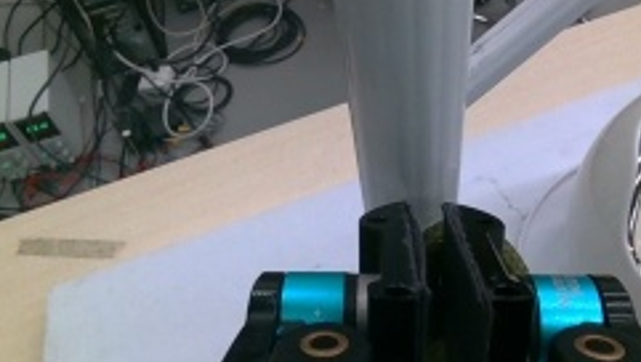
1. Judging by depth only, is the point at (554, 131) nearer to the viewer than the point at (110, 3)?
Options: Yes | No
Yes
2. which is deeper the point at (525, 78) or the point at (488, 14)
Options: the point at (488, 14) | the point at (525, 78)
the point at (488, 14)
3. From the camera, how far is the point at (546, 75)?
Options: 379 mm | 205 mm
379 mm
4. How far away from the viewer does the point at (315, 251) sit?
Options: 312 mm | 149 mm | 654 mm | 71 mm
312 mm
